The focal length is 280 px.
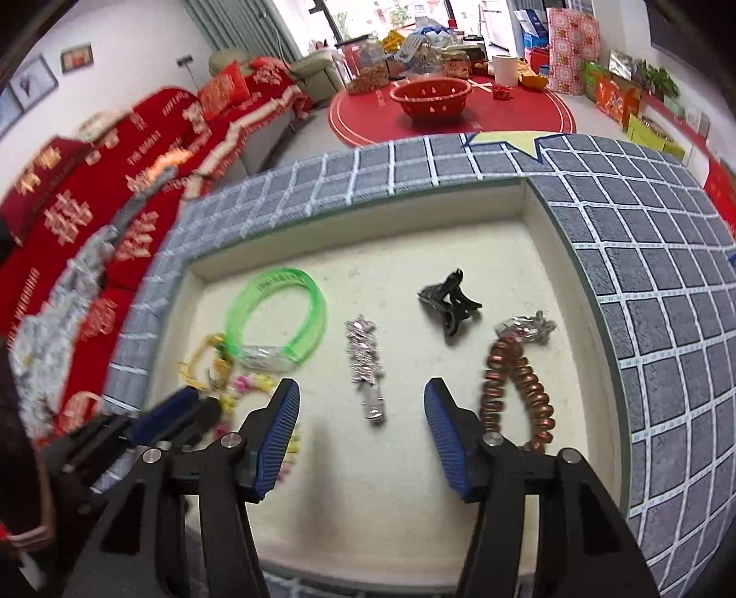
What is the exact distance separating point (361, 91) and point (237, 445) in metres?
1.028

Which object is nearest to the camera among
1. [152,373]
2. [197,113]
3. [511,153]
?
[152,373]

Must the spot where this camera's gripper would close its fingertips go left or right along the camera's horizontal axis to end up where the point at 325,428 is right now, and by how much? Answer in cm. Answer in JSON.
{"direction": "left", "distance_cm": 2.0}

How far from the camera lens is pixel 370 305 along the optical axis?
0.173 metres

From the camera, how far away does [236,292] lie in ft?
0.730

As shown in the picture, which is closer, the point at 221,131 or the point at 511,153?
the point at 511,153

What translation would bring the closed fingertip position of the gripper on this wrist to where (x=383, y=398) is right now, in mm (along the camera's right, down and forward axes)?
(11, 7, 14)

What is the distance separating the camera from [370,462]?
12.9cm

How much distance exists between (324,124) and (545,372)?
213.4cm

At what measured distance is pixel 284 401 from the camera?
0.327 ft

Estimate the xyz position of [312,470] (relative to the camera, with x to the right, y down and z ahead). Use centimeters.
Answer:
(-2.6, 8.4, 13.5)

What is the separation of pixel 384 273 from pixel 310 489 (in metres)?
0.137

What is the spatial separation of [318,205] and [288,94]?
6.099 ft

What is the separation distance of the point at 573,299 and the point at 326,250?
0.169 meters

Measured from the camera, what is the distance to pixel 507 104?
0.469 meters

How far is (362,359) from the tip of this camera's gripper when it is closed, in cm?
2.9

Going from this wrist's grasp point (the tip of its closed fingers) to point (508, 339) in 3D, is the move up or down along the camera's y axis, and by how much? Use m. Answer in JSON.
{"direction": "up", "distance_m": 0.024}

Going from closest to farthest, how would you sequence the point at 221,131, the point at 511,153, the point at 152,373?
the point at 152,373 < the point at 511,153 < the point at 221,131

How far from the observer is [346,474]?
0.129 meters

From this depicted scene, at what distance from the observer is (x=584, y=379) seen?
0.108 m

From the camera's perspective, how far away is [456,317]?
5.45 inches

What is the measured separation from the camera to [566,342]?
12.4cm

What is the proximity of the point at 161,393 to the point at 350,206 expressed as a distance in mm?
205

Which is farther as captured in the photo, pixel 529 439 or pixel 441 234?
pixel 441 234

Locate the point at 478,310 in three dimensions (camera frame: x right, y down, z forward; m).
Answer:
(0.066, -0.002, 0.150)

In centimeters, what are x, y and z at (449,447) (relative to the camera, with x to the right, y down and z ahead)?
(2.8, 4.2, 7.9)

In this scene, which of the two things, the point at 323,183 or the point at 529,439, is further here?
the point at 323,183
